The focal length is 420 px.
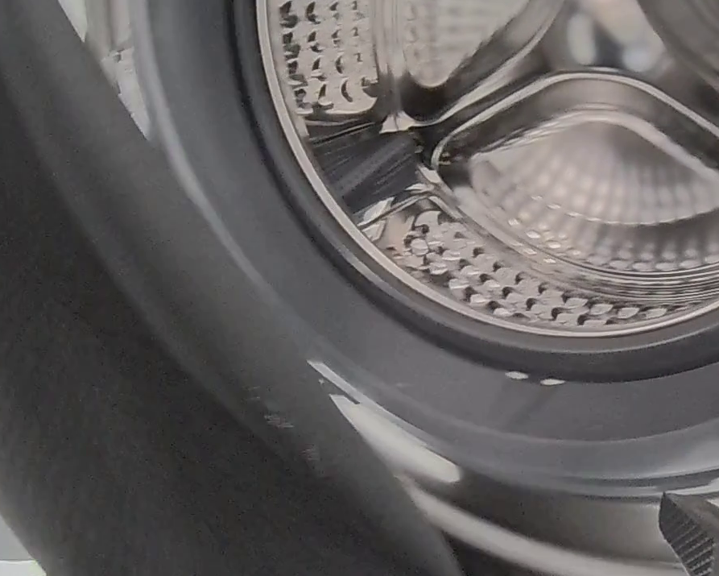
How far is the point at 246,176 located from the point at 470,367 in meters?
0.162

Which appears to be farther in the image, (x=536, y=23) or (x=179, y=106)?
(x=536, y=23)

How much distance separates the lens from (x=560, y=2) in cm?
28.1

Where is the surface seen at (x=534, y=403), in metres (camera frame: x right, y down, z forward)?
(0.073, 0.050, 0.165)

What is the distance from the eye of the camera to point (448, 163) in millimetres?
450

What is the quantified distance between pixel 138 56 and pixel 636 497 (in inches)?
12.00

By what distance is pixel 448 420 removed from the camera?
173mm

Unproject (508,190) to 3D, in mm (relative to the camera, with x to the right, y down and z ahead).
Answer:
(152, -103, 410)

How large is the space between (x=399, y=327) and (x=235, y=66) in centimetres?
17.8

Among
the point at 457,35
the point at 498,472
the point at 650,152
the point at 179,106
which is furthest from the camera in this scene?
the point at 457,35

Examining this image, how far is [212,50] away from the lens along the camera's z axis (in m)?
0.214

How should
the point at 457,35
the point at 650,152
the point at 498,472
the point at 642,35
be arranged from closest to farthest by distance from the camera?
the point at 498,472 < the point at 642,35 < the point at 650,152 < the point at 457,35

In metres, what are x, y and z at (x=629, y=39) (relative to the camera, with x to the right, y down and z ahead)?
(0.203, -0.201, 0.254)

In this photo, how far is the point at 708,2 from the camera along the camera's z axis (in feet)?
0.650

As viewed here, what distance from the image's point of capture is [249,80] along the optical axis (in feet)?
0.781

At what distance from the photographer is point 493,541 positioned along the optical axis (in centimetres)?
18.8

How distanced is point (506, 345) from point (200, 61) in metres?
0.222

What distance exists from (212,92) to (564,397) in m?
0.237

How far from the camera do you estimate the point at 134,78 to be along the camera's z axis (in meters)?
0.222

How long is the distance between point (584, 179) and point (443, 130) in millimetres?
162

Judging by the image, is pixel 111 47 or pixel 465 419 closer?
pixel 465 419

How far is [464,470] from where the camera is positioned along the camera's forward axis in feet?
0.580

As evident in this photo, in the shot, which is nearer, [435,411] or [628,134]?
[435,411]
